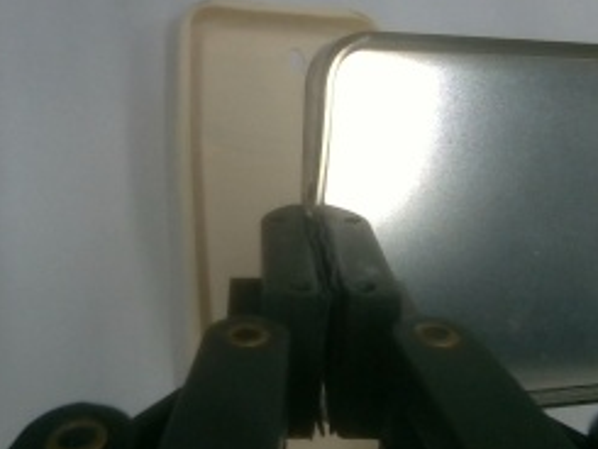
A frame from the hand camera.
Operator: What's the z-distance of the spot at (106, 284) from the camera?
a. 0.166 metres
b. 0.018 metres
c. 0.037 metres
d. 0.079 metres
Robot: a
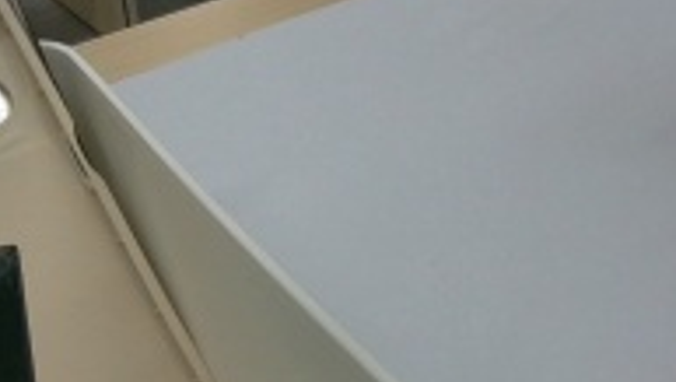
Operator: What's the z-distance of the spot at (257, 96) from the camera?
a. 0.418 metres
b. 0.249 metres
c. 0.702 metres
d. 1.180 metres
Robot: a
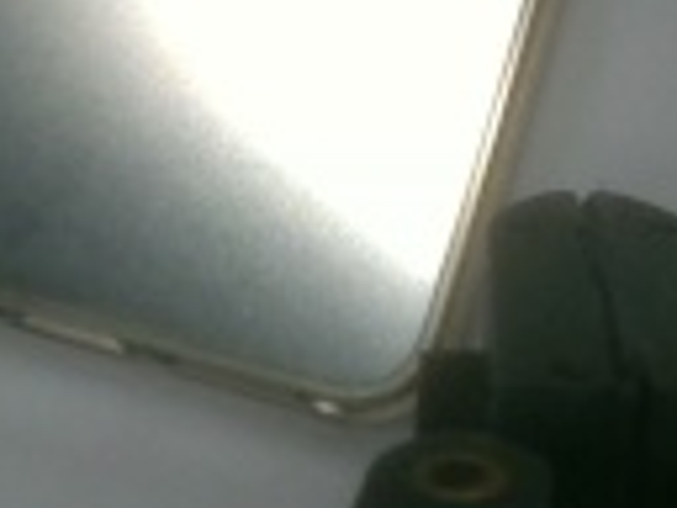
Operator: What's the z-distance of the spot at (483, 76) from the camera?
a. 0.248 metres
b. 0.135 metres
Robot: b
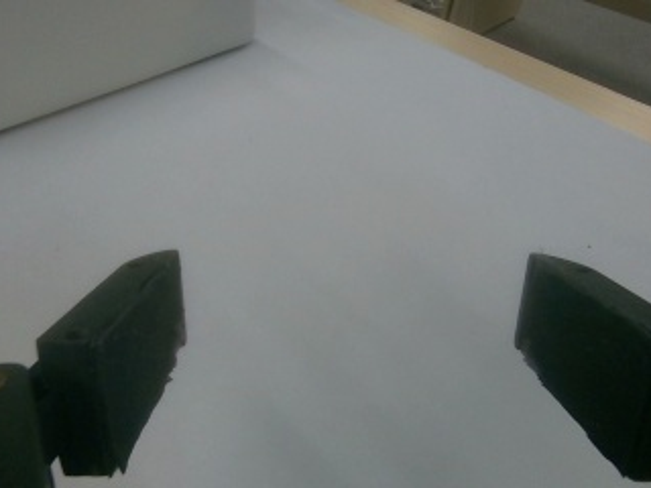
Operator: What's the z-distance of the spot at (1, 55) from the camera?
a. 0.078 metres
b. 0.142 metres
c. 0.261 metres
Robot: c
